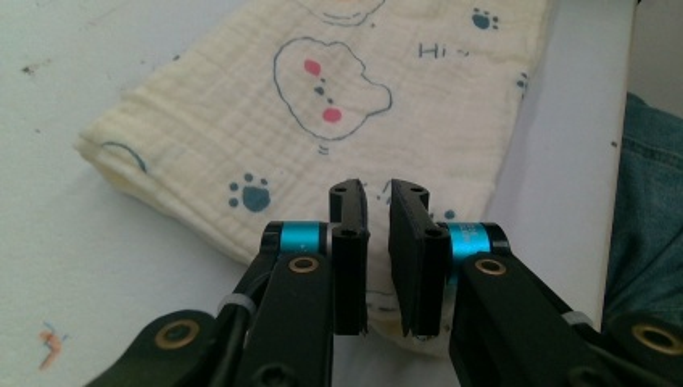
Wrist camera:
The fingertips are 0.7 inches off the table.
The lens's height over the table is 4.6 inches.
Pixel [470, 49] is 0.0 inches above the table.
